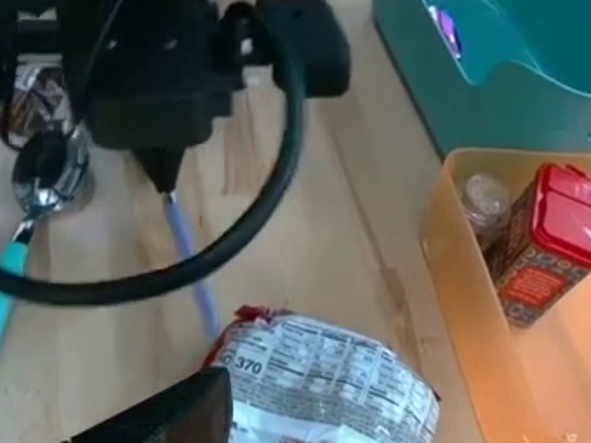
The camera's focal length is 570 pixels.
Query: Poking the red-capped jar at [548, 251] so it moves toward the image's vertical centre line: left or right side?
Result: Right
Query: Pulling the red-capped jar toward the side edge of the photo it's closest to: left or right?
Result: Right
